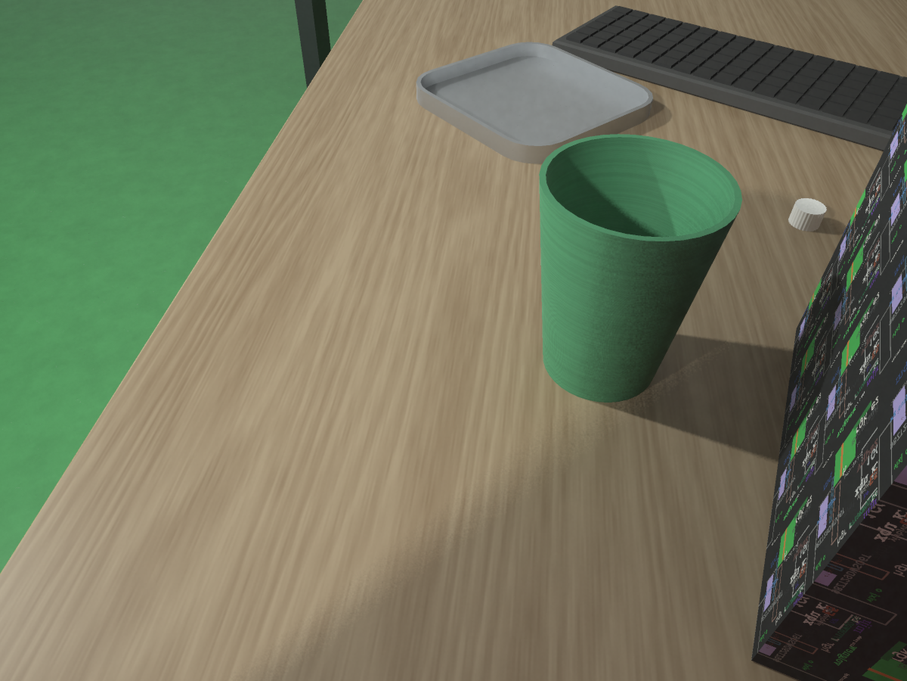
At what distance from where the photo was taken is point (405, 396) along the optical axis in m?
0.364

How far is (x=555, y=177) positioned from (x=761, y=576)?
19.9cm

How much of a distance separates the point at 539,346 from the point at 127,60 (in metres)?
2.687

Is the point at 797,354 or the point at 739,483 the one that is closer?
the point at 739,483

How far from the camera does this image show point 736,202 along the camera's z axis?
295 mm

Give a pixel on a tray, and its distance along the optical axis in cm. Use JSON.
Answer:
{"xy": [532, 99], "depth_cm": 61.0}

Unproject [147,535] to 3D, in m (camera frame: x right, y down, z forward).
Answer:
(-0.135, 0.086, 0.304)

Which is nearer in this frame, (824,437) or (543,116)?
(824,437)

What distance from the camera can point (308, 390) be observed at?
1.200 ft

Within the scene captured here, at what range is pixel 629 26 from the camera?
2.305 ft

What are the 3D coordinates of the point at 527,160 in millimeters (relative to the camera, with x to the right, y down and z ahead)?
(57, -140, 535)

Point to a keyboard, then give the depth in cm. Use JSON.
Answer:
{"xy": [745, 74], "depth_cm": 61.9}

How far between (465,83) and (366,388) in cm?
37.5

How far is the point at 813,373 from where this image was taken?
320mm

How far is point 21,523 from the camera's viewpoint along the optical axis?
116.9cm

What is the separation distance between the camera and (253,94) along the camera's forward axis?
92.38 inches

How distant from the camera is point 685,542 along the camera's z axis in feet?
0.999

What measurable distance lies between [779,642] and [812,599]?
0.110 feet

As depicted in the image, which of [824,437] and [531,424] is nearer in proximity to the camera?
[824,437]
